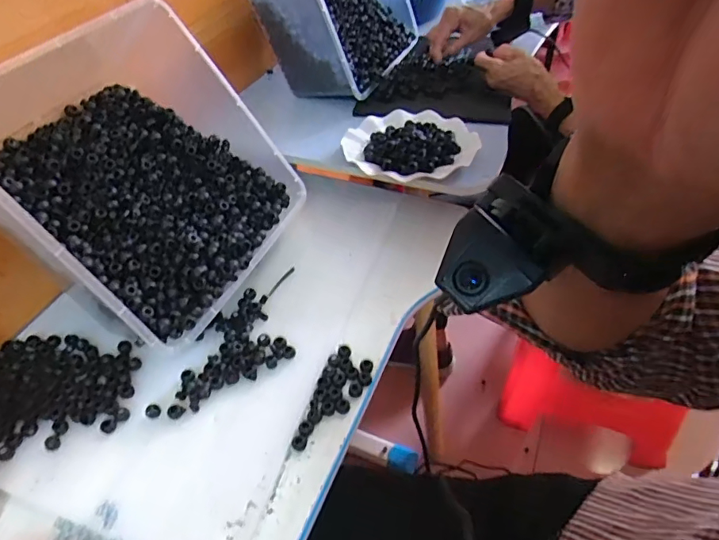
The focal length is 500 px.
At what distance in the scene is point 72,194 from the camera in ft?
1.806

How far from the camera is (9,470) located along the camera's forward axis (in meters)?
0.482

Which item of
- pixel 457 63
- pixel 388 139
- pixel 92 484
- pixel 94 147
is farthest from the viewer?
pixel 457 63

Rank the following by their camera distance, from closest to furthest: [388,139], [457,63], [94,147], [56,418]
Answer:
[56,418] → [94,147] → [388,139] → [457,63]

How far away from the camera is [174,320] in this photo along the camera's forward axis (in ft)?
1.688

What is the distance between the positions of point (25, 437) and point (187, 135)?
40.0cm

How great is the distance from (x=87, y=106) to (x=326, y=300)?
1.266ft

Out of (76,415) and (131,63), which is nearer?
(76,415)

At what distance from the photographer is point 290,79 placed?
33.88 inches

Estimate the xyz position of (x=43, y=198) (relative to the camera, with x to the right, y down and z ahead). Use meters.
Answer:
(-0.342, -0.077, 0.527)

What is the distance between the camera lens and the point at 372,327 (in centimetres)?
61.0

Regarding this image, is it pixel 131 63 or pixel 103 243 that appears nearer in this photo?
pixel 103 243

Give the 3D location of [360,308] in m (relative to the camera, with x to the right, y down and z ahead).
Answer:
(0.001, 0.048, 0.631)

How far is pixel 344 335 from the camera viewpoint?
0.597 metres

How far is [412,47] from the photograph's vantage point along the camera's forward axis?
94.1 centimetres

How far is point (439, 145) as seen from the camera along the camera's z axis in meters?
0.686

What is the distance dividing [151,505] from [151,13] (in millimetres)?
535

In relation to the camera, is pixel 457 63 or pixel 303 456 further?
pixel 457 63

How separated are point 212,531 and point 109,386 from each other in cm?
20.2

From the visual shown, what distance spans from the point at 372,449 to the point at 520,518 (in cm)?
60.7

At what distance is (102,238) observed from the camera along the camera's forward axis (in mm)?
549

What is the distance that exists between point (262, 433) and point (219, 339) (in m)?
0.130

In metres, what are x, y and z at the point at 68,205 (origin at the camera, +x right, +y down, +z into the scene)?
(-0.326, -0.072, 0.546)
